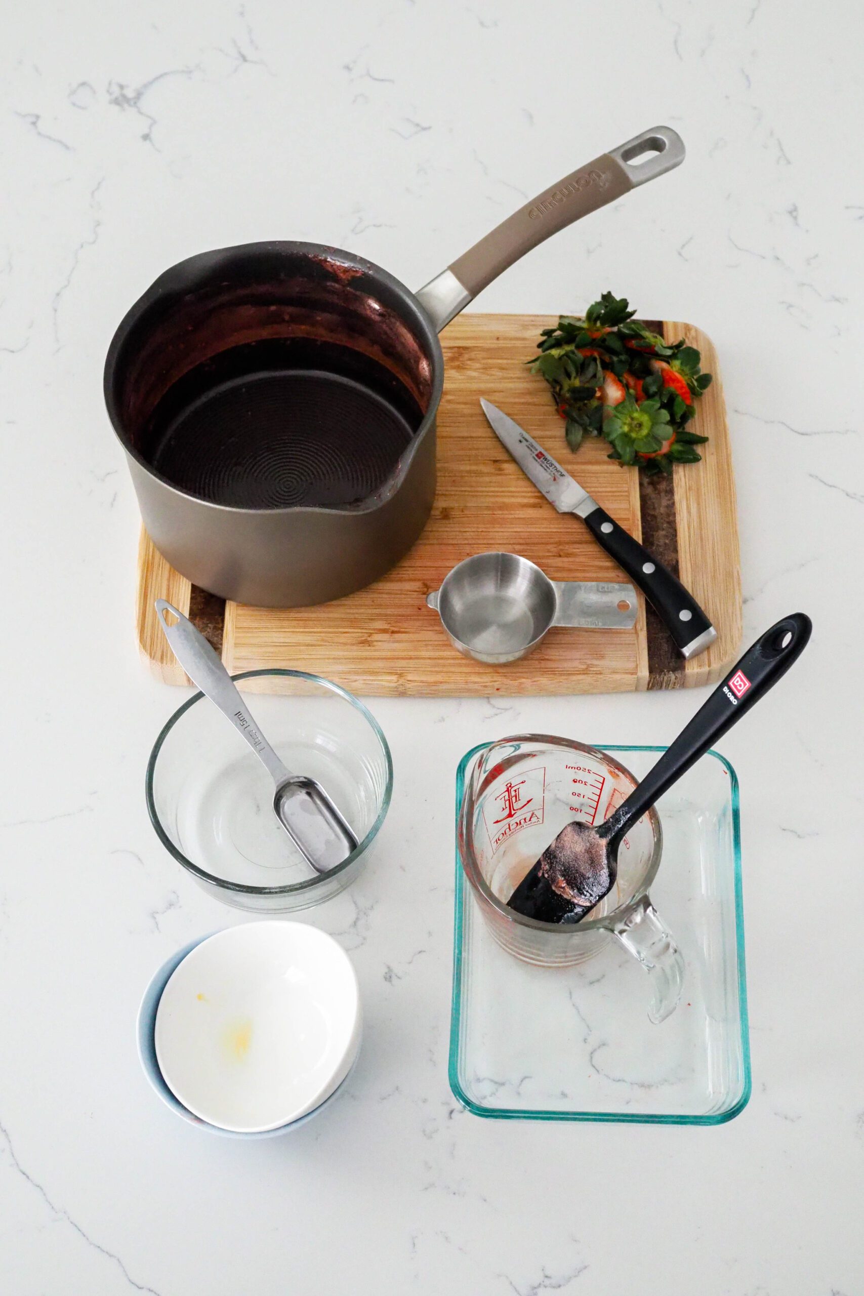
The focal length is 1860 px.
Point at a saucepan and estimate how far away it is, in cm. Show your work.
Location: (307, 398)
Edges: (148, 530), (665, 126)
Span in pixels = sqrt((665 - 148)^2 + (530 - 126)^2) = 656 px
Real span: about 34.9 cm
Distance from the camera = focal length * real span / span in pixels = 1860 * 34.9 / 656 = 99.0 cm
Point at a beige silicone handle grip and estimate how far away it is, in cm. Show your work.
Location: (552, 216)
Edges: (425, 305), (674, 131)
Span in pixels = sqrt((674 - 425)^2 + (305 - 131)^2) = 304 px
Real span: about 15.7 cm
Distance from the camera = focal length * real span / span in pixels = 1860 * 15.7 / 304 = 96.1 cm
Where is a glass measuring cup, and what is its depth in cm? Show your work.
Location: (529, 824)
Edges: (490, 744), (668, 1014)
Span in pixels = sqrt((668 - 490)^2 + (1014 - 744)^2) = 323 px
Real span: about 15.8 cm
Distance from the camera = focal length * real span / span in pixels = 1860 * 15.8 / 323 = 91.0 cm
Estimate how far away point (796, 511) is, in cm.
104.8
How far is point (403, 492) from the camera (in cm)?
93.4
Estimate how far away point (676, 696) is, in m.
0.999
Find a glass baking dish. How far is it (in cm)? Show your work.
Location: (610, 993)
Edges: (515, 1118), (737, 780)
Span in pixels = sqrt((737 - 515)^2 + (1118 - 780)^2) = 404 px
Real span: about 19.7 cm
Distance from the camera = focal length * real span / span in pixels = 1860 * 19.7 / 404 = 90.7 cm
